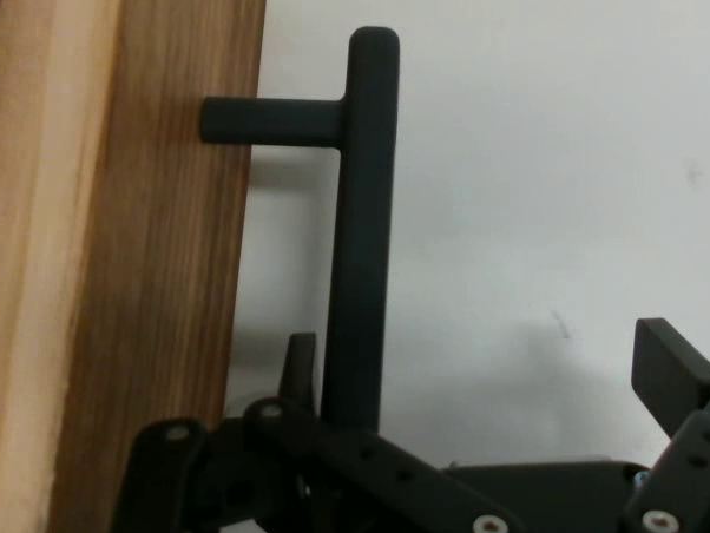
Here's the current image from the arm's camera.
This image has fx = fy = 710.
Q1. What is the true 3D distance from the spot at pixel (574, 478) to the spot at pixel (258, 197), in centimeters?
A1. ~15.7 centimeters

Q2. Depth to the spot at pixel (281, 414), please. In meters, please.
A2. The depth is 0.133 meters.

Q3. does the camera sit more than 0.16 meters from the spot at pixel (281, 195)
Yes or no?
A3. Yes.

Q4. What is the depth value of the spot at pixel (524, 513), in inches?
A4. It's about 4.2 inches away.

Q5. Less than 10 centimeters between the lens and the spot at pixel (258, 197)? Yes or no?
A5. No.

